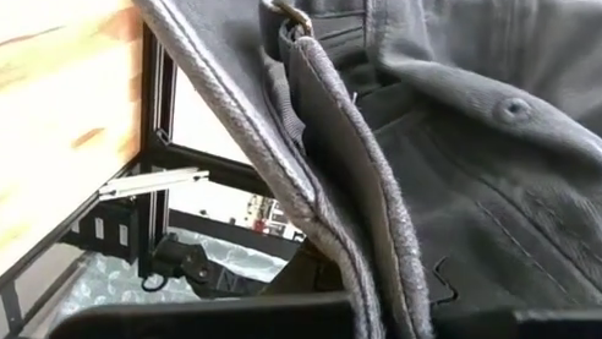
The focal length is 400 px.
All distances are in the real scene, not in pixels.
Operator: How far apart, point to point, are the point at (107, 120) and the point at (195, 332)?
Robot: 57.8 centimeters
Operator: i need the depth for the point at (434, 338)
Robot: 5.6 centimeters
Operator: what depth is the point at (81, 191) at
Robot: 53.8 centimeters
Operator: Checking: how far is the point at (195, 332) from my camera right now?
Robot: 3.7 centimeters
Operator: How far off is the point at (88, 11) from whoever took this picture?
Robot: 44.5 centimeters
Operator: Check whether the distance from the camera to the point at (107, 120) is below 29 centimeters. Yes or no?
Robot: No
